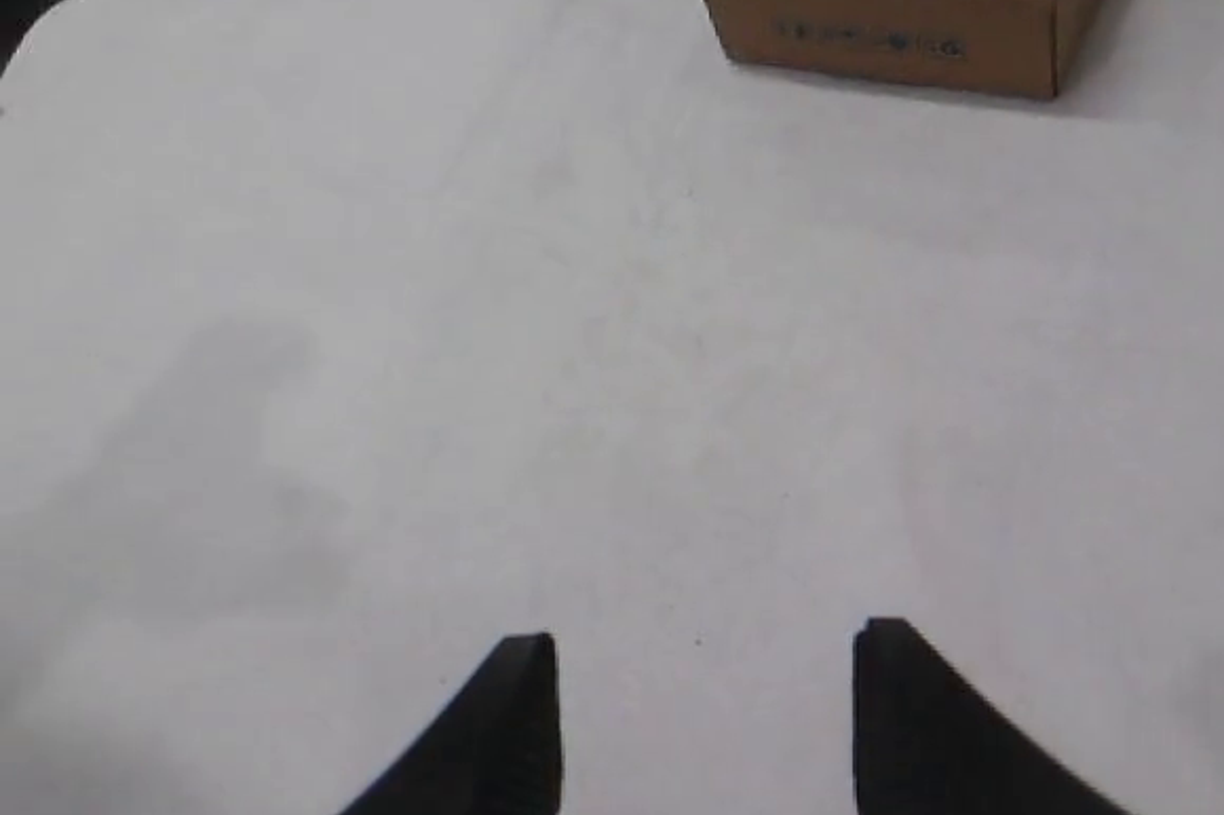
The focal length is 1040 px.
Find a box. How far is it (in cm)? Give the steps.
Pixel: (910, 32)
Endpoints: (708, 8), (1096, 8)
Size in pixels = 1096 − 708 = 388 px
Real size ≈ 14.9 cm
Depth = focal length × real size ÷ size in pixels = 1040 × 14.9 ÷ 388 = 39.9 cm
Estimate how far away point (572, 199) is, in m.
0.442
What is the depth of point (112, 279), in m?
0.519
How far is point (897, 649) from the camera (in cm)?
10.7
